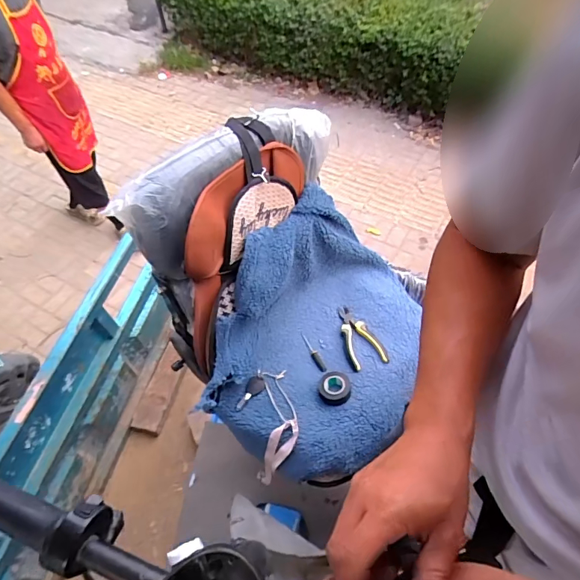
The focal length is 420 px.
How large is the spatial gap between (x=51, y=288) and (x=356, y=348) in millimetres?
2118

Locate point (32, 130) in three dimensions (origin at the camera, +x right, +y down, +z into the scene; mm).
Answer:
(-1175, -728, 1926)

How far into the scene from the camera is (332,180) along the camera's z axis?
9.130ft

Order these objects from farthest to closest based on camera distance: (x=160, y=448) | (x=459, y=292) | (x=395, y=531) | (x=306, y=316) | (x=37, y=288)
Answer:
(x=37, y=288), (x=160, y=448), (x=306, y=316), (x=459, y=292), (x=395, y=531)

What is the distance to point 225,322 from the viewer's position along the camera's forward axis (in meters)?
0.742

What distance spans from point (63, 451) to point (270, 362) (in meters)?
0.649

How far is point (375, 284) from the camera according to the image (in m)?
0.940

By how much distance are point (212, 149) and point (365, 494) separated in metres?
0.544

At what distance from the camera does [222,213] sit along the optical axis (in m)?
0.679

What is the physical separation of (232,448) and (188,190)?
72.2 cm

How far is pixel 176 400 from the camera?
4.438ft

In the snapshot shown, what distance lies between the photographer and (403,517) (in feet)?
0.910

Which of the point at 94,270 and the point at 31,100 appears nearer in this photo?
the point at 31,100

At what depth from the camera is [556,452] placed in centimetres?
31.9

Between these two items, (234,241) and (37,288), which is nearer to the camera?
(234,241)

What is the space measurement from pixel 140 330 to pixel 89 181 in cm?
133.5

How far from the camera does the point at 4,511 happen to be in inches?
14.36

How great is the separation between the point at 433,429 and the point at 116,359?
110.5 centimetres

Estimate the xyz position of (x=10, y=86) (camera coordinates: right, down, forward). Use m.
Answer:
(-1.185, -0.862, 1.786)

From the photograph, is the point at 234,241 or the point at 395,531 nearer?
the point at 395,531

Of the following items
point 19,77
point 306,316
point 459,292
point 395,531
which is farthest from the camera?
point 19,77

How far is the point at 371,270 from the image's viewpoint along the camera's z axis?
0.955 metres

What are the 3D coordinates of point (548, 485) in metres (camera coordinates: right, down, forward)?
(0.200, 0.151, 0.327)
